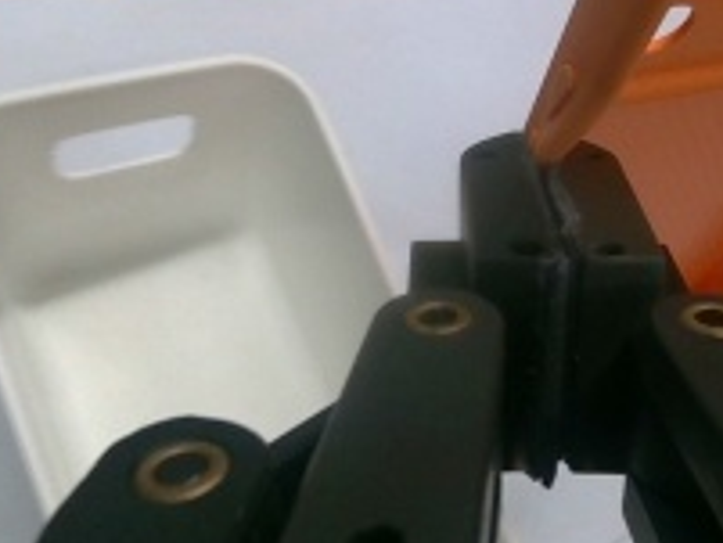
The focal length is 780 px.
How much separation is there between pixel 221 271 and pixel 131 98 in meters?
0.088

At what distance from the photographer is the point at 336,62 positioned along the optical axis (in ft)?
1.155

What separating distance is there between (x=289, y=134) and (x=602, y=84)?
0.163 m

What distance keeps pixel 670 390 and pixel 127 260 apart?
248 millimetres

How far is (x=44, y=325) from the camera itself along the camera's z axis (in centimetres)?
28.0

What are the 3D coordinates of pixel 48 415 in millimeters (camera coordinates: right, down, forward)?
(-97, 46, 264)

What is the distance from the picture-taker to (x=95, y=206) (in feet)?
0.868

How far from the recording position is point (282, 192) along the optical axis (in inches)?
11.15

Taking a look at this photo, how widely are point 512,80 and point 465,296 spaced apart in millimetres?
311

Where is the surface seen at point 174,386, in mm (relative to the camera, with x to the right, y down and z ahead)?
(-63, 40, 281)

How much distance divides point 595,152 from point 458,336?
0.049 meters

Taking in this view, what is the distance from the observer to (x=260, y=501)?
2.55 inches

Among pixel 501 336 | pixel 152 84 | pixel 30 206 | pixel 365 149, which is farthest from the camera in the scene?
pixel 365 149

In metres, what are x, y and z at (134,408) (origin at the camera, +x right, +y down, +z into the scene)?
(-0.074, 0.046, 0.275)

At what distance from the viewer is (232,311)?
29.6cm

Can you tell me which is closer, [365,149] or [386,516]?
[386,516]

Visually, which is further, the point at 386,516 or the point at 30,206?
the point at 30,206

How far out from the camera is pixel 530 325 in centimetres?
8.9

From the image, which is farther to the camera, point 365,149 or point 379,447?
point 365,149

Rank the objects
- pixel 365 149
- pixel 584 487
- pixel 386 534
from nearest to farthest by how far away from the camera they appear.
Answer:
pixel 386 534 → pixel 584 487 → pixel 365 149

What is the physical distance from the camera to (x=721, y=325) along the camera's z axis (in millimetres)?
78

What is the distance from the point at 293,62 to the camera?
1.138 ft

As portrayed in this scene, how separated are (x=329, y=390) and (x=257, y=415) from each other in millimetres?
27
